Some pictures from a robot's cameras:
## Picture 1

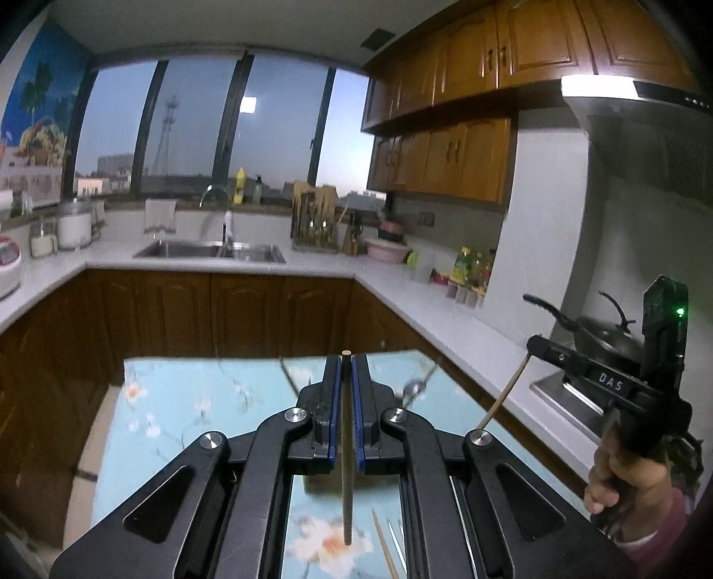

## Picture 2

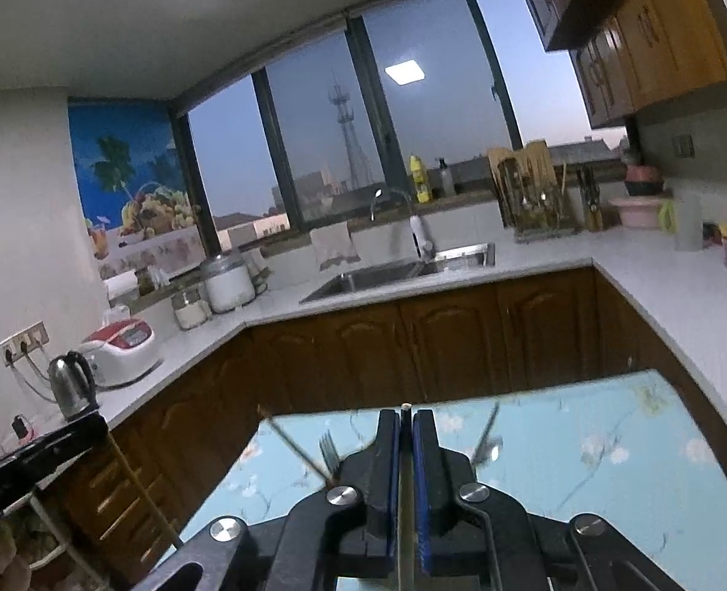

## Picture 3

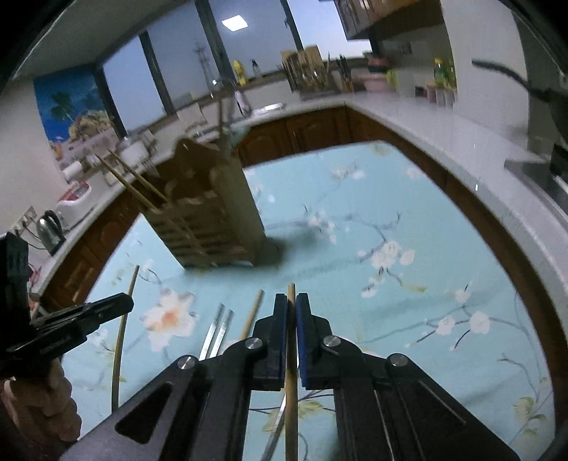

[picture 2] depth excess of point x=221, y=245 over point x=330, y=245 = 44.5cm
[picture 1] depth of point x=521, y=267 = 83.8cm
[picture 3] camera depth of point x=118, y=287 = 34.8cm
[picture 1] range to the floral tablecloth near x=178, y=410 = 42.0cm
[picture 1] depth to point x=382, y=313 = 114.7cm
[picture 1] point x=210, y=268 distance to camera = 116.2cm
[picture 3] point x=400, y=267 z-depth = 22.8cm
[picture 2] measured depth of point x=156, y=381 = 116.2cm
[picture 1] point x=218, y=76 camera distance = 137.3cm
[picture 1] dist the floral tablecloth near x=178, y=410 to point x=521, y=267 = 108.6cm
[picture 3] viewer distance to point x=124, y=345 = 23.8cm
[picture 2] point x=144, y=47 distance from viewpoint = 141.0cm
